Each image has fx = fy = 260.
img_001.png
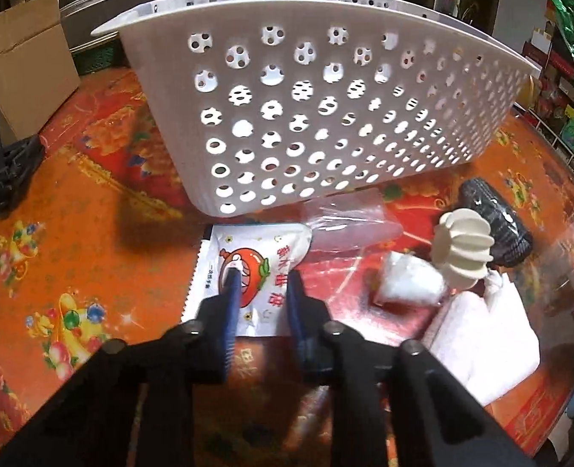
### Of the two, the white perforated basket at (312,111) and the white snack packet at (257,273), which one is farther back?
white snack packet

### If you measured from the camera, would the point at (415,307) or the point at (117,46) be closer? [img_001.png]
point at (415,307)

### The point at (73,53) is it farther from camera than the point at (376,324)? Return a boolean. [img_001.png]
true

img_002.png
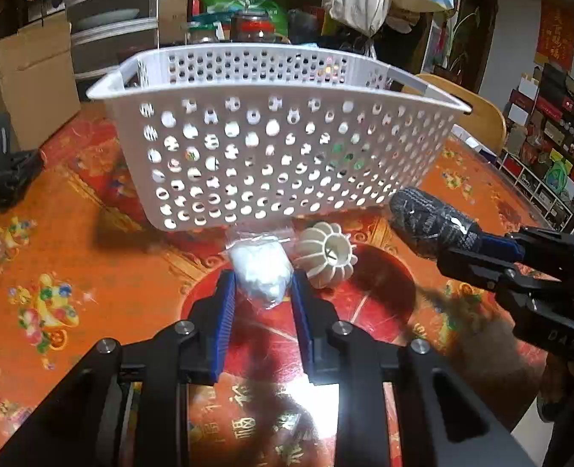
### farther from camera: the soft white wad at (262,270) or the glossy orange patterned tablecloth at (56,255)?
glossy orange patterned tablecloth

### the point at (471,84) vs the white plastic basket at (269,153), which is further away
point at (471,84)

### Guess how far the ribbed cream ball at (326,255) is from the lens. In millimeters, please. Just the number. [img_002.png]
158

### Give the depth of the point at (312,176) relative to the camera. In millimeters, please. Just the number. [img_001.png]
137

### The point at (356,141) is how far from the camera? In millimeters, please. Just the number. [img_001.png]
121

